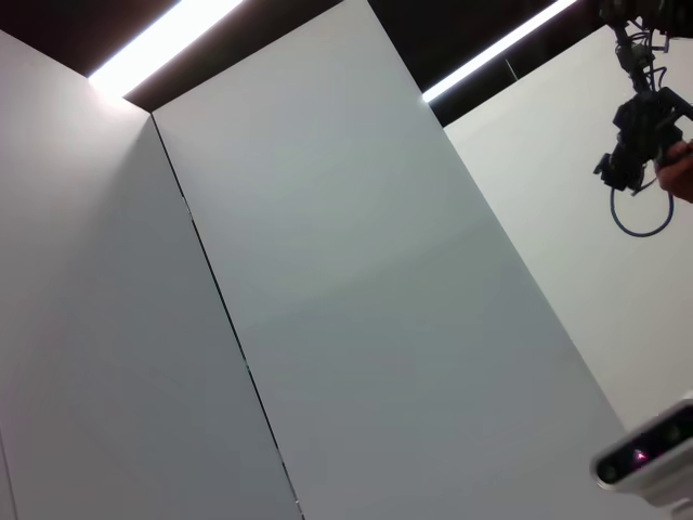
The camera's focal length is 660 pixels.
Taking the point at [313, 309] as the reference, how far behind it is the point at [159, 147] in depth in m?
0.147m

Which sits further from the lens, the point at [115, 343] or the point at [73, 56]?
the point at [73, 56]

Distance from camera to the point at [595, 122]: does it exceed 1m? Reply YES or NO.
YES

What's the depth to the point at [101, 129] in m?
0.972m

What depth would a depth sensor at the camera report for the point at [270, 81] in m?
1.092m

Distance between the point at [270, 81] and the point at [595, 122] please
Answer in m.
2.209m

